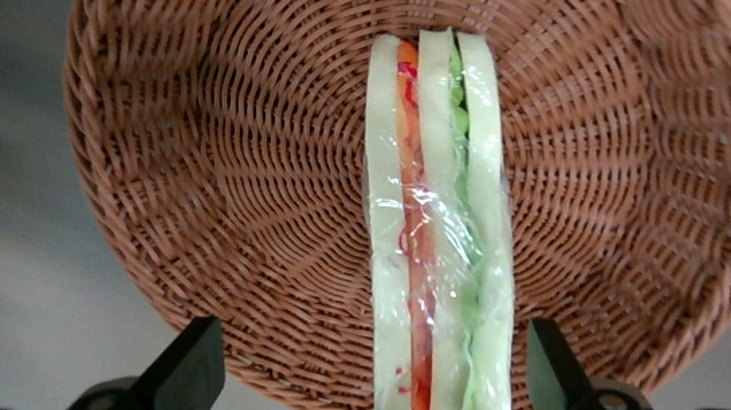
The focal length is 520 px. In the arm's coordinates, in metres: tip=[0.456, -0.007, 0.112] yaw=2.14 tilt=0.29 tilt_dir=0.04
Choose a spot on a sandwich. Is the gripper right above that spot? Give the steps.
Sandwich: pixel (435, 260)
Where the gripper would land: (388, 296)
Error right in the image ≈ 0.015 m
Error up in the image ≈ 0.011 m
Image right, in the arm's axes = (cos(yaw), sin(yaw)) = (cos(2.14), sin(2.14)) = (-0.539, 0.842)
Image up, in the arm's axes = (-sin(yaw), cos(yaw)) = (-0.842, -0.539)
Move = error right · image right + error up · image up = 0.015 · (-0.539, 0.842) + 0.011 · (-0.842, -0.539) = (-0.017, 0.007) m
New position = tip + move = (0.456, -0.007) + (-0.017, 0.007) = (0.439, 0.000) m
Distance to move = √((-0.017)² + 0.007²) = 0.018 m
Lined up (within 0.02 m)? 0.018 < 0.02, so yes
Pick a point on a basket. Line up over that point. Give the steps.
Basket: pixel (227, 99)
Where the gripper would land: (388, 296)
Error right in the image ≈ -0.095 m
Error up in the image ≈ 0.041 m
Image right, in the arm's axes = (cos(yaw), sin(yaw)) = (cos(2.14), sin(2.14)) = (-0.539, 0.842)
Image up, in the arm's axes = (-sin(yaw), cos(yaw)) = (-0.842, -0.539)
Move = error right · image right + error up · image up = -0.095 · (-0.539, 0.842) + 0.041 · (-0.842, -0.539) = (0.017, -0.102) m
New position = tip + move = (0.456, -0.007) + (0.017, -0.102) = (0.473, -0.109) m
Distance to move = √(0.017² + (-0.102)²) = 0.103 m
Lined up already (within 0.02 m)? 0.103 ≥ 0.02, so no
